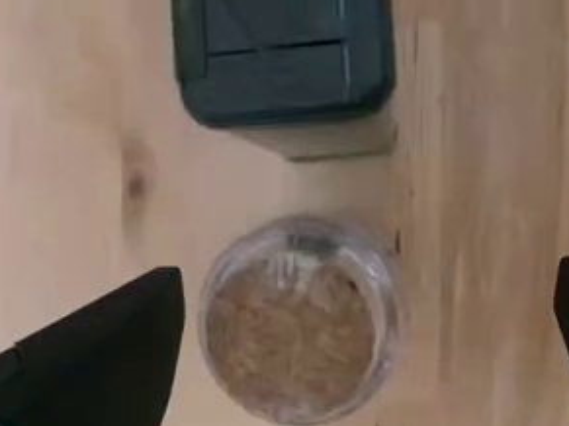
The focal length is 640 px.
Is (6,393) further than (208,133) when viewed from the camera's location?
No

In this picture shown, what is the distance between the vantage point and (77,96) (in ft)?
0.59

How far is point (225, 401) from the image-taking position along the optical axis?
17.5 cm

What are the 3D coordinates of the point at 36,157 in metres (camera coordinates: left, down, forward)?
(0.071, -0.016, 0.183)

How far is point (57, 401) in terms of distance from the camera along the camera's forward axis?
6.9cm

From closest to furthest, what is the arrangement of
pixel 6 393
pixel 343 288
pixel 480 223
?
pixel 6 393 < pixel 343 288 < pixel 480 223

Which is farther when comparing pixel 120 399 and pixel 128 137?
pixel 128 137

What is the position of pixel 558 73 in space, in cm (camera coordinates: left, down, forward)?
(-7.1, -3.6, 15.9)

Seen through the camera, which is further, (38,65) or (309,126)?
(38,65)

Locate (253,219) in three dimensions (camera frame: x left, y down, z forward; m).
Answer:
(0.008, 0.002, 0.173)

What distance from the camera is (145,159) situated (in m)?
0.18

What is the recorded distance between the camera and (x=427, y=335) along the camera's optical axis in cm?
16.6

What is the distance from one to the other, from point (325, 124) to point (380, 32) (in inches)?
0.59

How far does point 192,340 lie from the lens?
17.7cm

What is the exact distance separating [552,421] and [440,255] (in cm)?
5.1

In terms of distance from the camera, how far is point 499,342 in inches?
6.41

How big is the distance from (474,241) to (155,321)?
0.10 m

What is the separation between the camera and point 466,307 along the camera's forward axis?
0.538ft

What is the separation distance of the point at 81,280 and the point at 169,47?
0.07m

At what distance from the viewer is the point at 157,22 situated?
17.7 centimetres

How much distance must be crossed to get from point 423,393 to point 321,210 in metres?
0.06

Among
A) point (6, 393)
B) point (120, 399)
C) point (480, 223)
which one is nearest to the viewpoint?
point (6, 393)

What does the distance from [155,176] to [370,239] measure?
0.203 feet
